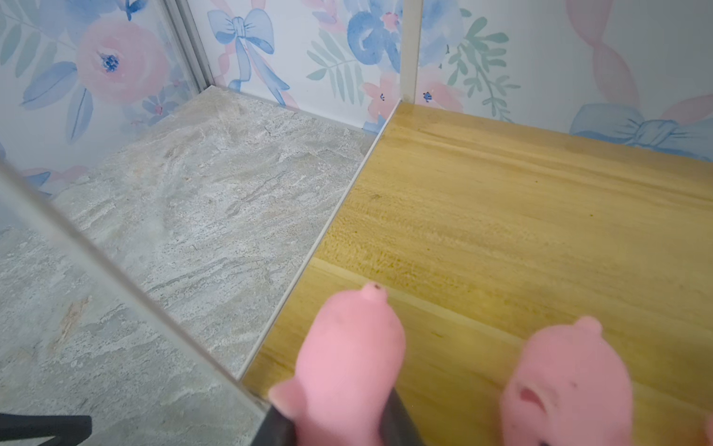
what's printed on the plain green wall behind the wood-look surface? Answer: The wall isn't plain green, it's pale with pink and blue flowers, leaves and bows.
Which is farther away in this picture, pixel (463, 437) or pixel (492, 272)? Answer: Pixel (492, 272).
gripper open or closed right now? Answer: Looks open, if the pink pieces are its fingertips
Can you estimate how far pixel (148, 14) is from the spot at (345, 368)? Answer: 25.8in.
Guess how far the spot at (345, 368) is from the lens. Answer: 3.3in.
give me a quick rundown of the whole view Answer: A yellowish-brown wood-look surface fills the right side, next to a grey stone-patterned one on the left, with pale trim between them. Floral wall covering runs along the back. Rounded pink rubbery-looking pieces with small nubs on top stick up along the bottom, with some dark parts around the nearest one.
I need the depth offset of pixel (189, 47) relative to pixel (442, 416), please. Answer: 17.8in.
